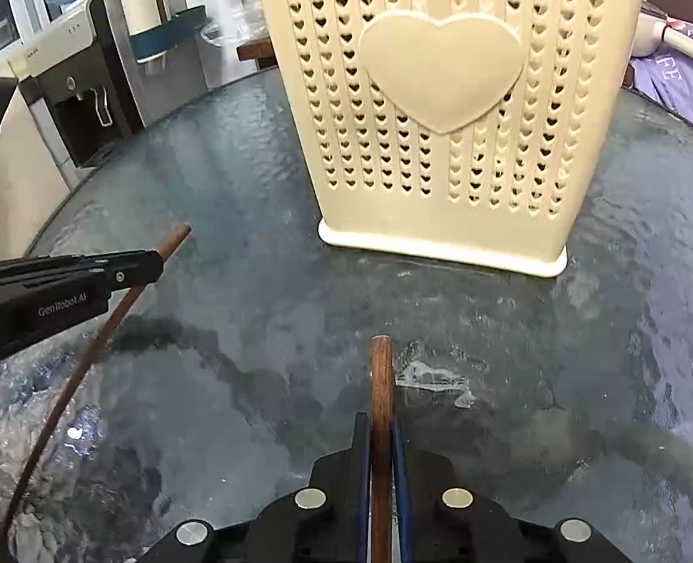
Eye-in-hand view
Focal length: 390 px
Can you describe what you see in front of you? A cream plastic holder with rows of small heart-shaped holes stands on a dark, shiny round surface. Two black grippers are in view, each with a thin brown stick in its jaws. In the background at the upper left there is a black and silver appliance, and some purple fabric shows at the upper right.
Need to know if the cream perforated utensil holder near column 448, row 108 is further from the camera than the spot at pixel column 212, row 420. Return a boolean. false
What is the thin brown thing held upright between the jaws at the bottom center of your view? It's a thin brown stick that looks like a chopstick.
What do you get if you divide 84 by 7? 84 divided by 7 is 12.
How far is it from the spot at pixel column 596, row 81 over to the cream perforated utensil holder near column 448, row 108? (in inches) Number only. 2.2
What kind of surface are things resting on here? A dark, glossy round tabletop.
